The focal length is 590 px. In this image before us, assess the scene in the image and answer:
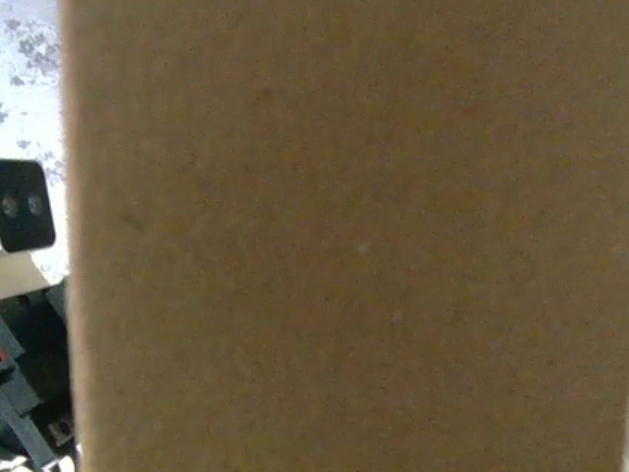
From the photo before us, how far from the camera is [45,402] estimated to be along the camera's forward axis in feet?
0.747

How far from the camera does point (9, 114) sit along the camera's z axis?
1.909ft

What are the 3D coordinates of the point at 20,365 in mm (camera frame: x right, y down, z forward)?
(-115, 51, 222)

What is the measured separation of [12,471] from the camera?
270 mm

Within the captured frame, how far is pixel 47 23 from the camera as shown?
0.578 meters

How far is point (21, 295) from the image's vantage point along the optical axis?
9.37 inches

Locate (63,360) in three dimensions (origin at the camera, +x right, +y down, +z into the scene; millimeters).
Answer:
(-107, 53, 242)

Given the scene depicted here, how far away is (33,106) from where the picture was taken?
58.9 cm

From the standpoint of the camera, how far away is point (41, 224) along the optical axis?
0.280 metres

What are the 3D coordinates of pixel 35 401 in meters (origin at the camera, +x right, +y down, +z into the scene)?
(-0.110, 0.065, 0.222)

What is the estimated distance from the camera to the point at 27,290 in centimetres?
26.4

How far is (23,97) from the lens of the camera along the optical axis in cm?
58.3
